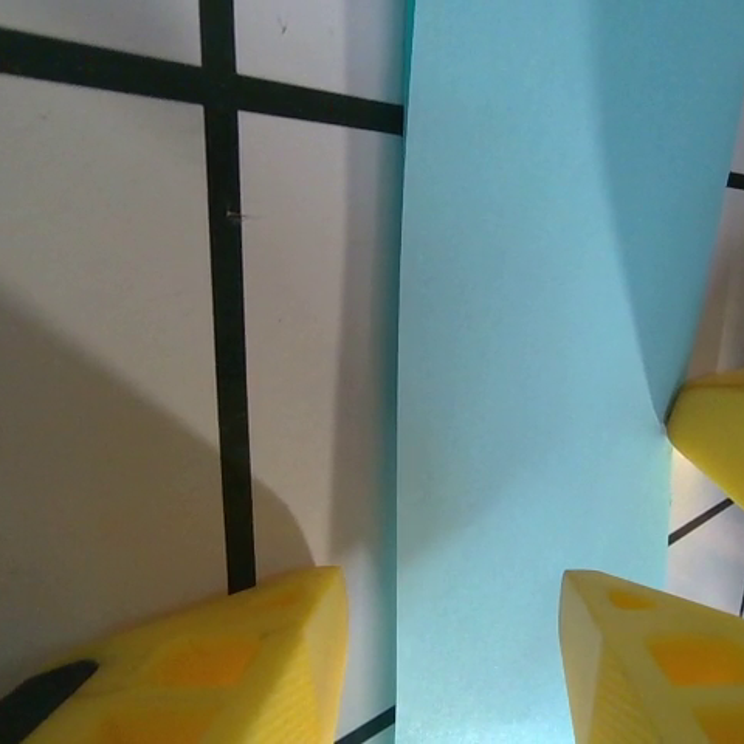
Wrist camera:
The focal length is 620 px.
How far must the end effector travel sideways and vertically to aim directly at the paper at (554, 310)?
Right: 2.0 centimeters, up: 3.1 centimeters
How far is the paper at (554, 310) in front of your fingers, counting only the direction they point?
4.2 centimeters
